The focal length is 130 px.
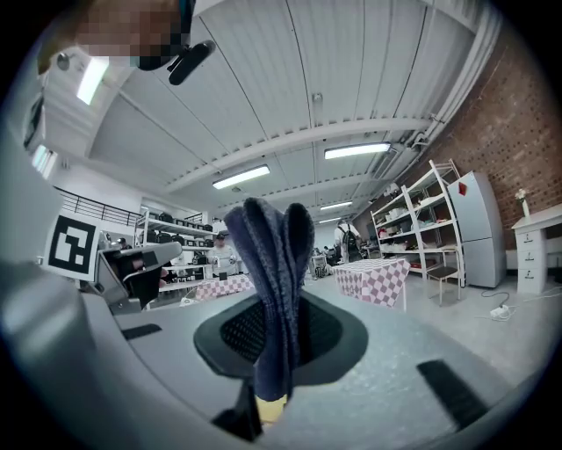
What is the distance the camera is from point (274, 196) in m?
3.97

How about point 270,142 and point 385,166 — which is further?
point 385,166

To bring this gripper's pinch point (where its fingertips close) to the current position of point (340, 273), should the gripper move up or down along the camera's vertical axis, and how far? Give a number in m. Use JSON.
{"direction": "down", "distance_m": 0.609}

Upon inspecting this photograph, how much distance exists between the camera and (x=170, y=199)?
289.8cm

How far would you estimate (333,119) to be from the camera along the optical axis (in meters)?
1.69

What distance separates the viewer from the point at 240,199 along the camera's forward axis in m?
4.00

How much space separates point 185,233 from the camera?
2.92 m

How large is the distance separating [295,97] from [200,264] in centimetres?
366.2

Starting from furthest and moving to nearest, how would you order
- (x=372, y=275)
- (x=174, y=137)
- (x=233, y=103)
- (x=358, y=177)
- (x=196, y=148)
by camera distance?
(x=358, y=177) → (x=196, y=148) → (x=174, y=137) → (x=233, y=103) → (x=372, y=275)

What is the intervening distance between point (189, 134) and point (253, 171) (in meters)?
1.20

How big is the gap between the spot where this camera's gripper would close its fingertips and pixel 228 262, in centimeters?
285.5

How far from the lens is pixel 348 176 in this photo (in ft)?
11.42

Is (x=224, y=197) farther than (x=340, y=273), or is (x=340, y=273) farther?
(x=224, y=197)

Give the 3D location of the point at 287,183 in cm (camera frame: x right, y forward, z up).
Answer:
(16.6, 353.4, 102.1)

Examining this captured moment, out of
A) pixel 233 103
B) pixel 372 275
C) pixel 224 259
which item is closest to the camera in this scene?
pixel 372 275

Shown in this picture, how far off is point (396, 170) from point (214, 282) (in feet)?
15.57

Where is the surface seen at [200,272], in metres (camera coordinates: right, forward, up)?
(-2.724, 3.894, -1.764)

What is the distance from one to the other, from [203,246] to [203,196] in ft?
4.63

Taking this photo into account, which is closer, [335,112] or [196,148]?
[335,112]

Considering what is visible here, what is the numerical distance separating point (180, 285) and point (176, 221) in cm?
134.7

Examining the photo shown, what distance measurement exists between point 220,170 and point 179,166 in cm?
89.7

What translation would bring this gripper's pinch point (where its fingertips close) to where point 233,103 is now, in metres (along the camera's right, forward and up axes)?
(-0.601, 1.180, 1.529)

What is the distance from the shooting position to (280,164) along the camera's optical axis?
2.72 m

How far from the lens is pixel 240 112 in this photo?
1446mm

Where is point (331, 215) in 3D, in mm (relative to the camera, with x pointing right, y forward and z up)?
(2168, 5532, 211)

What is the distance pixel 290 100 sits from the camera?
137.1cm

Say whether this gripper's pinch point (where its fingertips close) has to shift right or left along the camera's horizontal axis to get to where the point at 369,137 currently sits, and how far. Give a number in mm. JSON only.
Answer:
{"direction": "right", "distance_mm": 1708}
